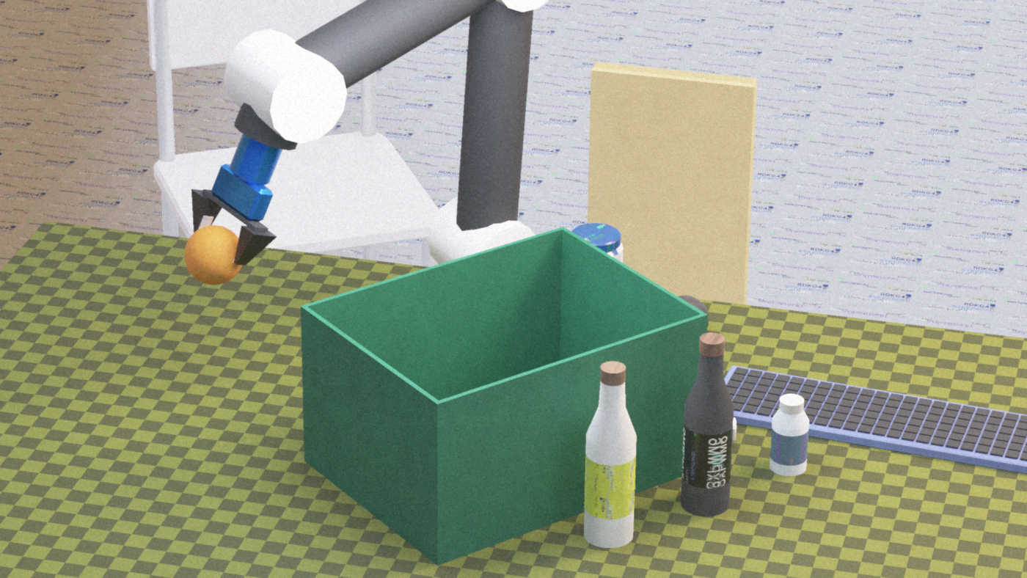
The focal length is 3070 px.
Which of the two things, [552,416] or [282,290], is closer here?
[552,416]

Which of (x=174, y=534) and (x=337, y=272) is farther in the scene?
(x=337, y=272)

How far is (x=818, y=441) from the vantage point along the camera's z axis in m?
3.93

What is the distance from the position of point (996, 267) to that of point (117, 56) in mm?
2187

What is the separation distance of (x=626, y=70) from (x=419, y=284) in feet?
5.32

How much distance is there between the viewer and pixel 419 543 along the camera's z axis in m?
3.68

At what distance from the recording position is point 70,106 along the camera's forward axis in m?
6.92

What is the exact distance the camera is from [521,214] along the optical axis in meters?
6.44

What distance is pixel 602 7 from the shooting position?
7.49m

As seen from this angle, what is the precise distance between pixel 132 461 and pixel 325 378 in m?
0.29

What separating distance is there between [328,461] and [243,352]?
1.188ft

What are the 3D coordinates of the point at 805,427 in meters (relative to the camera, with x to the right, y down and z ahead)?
(0.365, 0.172, 3.828)

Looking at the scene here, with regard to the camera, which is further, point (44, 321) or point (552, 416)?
point (44, 321)

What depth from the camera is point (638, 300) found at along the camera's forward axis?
12.694 ft

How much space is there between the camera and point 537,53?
7223mm

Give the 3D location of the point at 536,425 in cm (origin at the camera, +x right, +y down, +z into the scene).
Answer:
(2.8, 16.2, 366.2)

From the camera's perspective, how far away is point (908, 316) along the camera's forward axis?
6044 millimetres

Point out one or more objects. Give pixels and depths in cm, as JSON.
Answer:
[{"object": "keyboard", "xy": [885, 419], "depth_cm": 394.8}]
